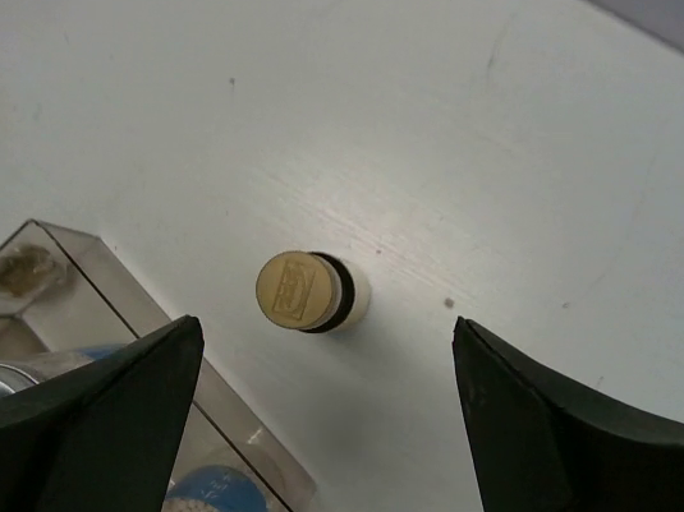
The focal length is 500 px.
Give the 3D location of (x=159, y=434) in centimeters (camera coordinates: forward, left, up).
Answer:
(11.5, 4.3, -4.2)

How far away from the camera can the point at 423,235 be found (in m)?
0.325

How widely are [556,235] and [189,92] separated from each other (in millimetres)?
262

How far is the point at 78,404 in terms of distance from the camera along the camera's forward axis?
0.271ft

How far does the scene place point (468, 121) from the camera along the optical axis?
1.081 ft

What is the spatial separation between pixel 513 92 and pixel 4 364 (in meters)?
0.316

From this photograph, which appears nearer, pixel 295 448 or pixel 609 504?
pixel 609 504

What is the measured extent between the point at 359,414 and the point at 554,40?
275mm

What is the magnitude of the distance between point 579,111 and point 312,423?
0.873 ft

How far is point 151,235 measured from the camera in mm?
339

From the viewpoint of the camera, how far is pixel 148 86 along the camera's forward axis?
0.349 metres

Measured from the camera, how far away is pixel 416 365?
0.317 metres

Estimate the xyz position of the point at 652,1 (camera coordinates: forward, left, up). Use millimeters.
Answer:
(313, -194, 159)

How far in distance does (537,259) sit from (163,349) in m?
0.261

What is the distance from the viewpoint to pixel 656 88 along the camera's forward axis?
0.322m

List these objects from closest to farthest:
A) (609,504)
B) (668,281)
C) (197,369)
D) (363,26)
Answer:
1. (609,504)
2. (197,369)
3. (668,281)
4. (363,26)

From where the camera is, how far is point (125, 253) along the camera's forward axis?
1.112 feet

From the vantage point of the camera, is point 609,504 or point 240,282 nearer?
point 609,504

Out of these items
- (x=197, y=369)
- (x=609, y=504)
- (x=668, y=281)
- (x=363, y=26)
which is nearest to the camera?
(x=609, y=504)

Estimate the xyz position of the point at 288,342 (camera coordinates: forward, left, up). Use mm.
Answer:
(325, 35, -57)

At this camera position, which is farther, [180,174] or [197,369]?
[180,174]

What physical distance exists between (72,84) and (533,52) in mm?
316

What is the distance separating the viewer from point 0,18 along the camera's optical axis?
362 millimetres
